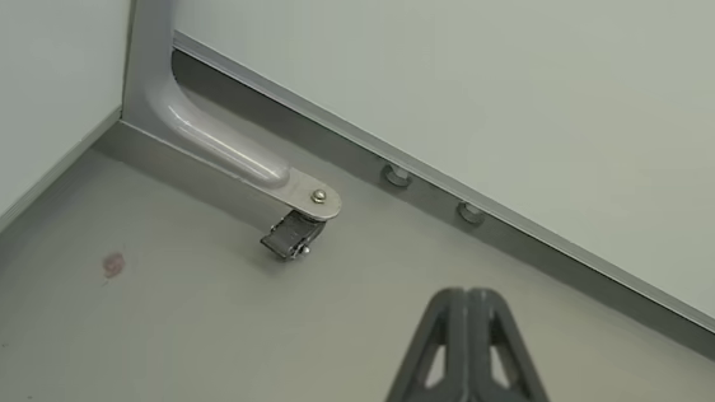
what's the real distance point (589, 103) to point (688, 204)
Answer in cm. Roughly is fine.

about 16 cm

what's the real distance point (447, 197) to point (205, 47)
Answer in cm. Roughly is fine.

about 33 cm

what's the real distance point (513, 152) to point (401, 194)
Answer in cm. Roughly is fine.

about 17 cm

